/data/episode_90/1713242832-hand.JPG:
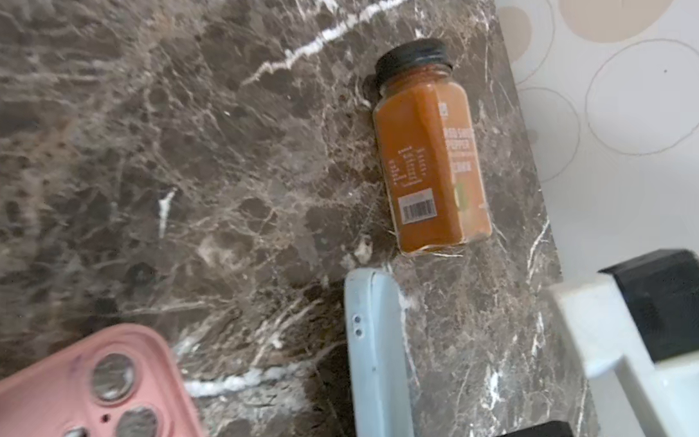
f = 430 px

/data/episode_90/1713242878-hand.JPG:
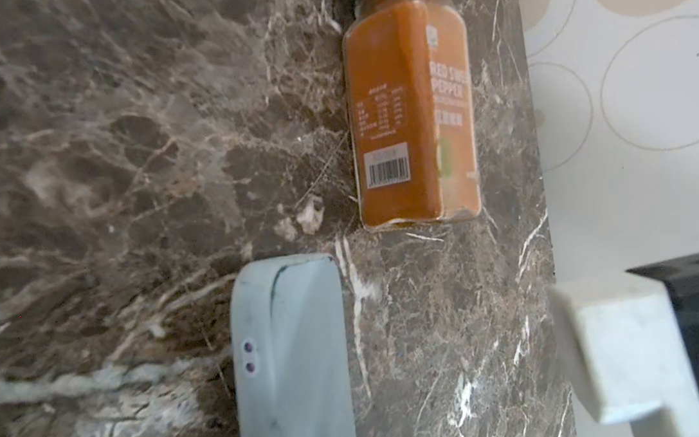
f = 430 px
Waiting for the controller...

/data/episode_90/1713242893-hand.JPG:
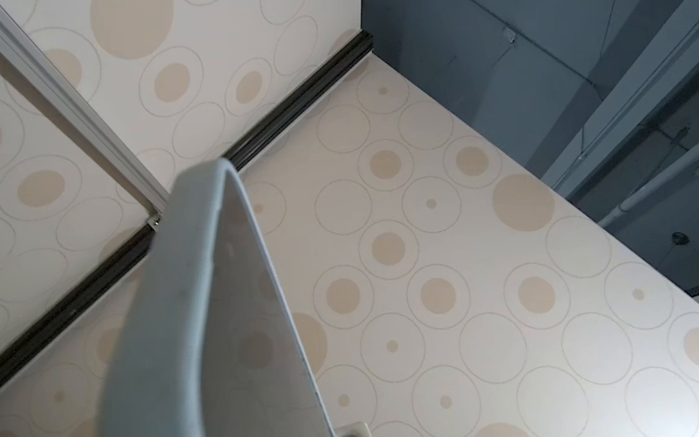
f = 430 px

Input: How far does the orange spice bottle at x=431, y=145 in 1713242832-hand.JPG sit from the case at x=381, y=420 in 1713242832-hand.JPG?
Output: roughly 13.2 cm
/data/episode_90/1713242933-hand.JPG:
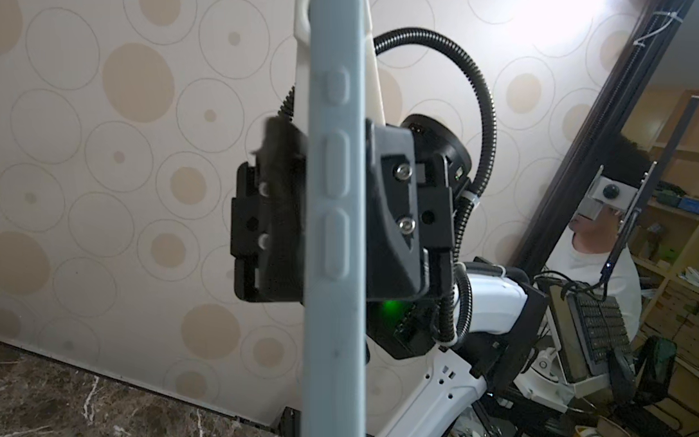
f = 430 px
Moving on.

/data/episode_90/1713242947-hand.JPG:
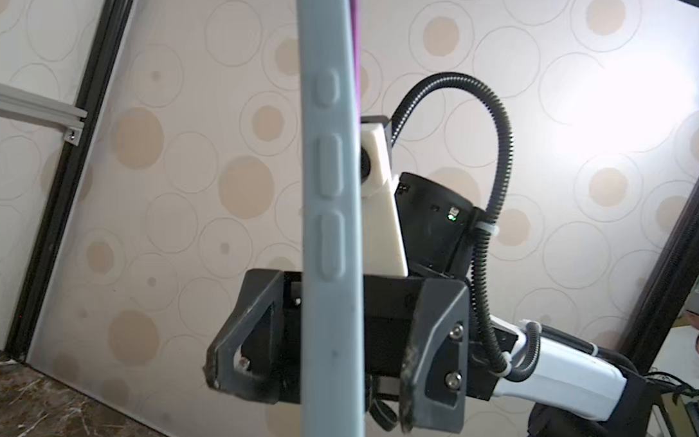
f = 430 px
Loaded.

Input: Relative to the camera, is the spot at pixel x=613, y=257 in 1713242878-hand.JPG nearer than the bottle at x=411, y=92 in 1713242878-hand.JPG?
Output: no
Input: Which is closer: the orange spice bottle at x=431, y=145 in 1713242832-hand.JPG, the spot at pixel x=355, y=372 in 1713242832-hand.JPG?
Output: It's the spot at pixel x=355, y=372 in 1713242832-hand.JPG.
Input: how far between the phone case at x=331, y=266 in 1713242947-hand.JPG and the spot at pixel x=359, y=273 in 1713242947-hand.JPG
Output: They're about 0.5 cm apart.
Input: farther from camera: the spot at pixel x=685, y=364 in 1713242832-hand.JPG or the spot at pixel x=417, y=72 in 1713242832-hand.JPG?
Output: The spot at pixel x=417, y=72 in 1713242832-hand.JPG, by depth.
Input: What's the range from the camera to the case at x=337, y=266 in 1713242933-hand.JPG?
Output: Approximately 7.6 cm.
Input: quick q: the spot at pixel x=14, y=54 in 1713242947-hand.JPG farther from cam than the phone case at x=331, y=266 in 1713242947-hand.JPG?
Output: yes
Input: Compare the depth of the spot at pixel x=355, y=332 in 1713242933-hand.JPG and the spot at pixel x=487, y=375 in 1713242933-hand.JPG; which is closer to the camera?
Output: The spot at pixel x=355, y=332 in 1713242933-hand.JPG, I think.
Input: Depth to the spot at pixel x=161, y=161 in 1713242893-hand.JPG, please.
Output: 70.9 cm, roughly.
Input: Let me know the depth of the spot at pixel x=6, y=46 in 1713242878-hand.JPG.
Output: That's 10.2 cm.
